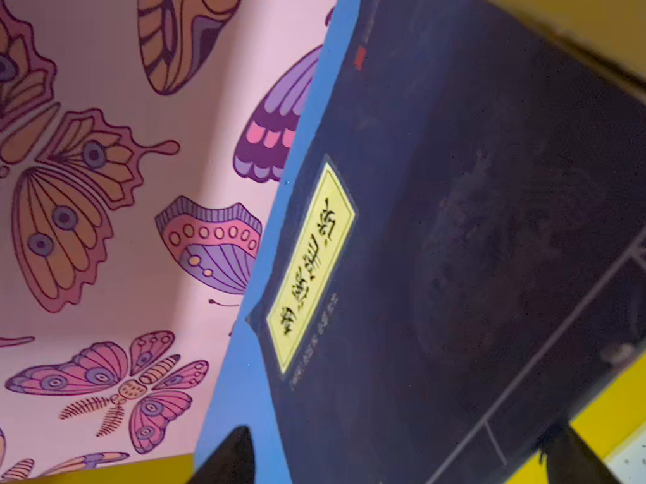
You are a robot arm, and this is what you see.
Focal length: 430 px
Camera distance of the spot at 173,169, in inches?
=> 17in.
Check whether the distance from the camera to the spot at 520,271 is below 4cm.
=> no
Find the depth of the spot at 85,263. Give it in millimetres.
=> Close to 477mm.
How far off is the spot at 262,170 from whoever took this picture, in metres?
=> About 0.45m from the camera.
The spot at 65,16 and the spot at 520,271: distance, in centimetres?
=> Just about 37cm.
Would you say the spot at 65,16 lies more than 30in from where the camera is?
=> no
